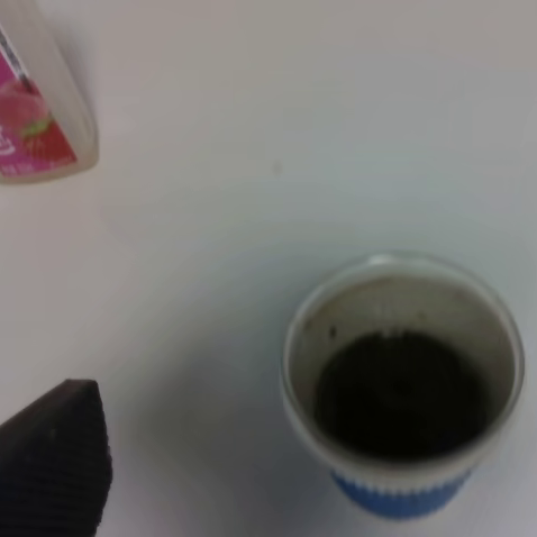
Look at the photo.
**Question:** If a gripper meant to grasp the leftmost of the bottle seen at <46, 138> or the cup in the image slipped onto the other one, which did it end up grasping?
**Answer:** the cup

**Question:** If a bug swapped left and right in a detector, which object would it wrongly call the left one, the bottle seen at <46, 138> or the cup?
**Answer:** the cup

